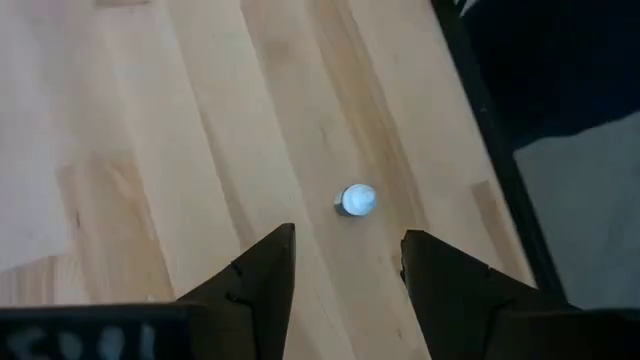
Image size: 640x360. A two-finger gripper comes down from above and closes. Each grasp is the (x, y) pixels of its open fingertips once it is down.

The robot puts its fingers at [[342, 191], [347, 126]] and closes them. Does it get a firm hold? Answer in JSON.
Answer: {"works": false, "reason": "finger_hits_object"}

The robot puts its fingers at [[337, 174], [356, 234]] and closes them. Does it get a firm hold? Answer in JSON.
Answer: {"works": true}

